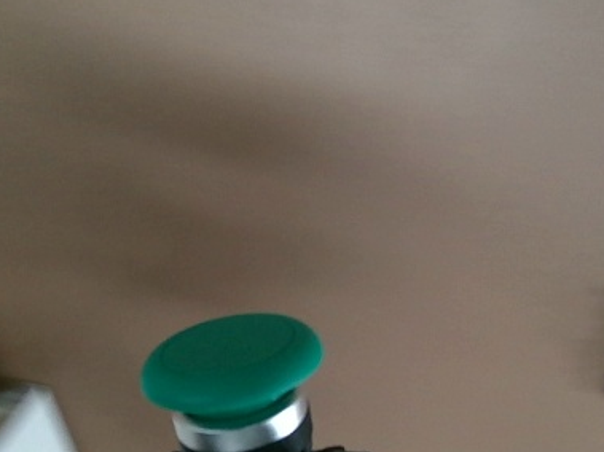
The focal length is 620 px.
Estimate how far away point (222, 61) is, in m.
0.358
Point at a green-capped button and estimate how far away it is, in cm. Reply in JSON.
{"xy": [225, 371], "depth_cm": 13.0}
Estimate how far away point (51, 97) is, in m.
0.364
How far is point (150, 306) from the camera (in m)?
0.412
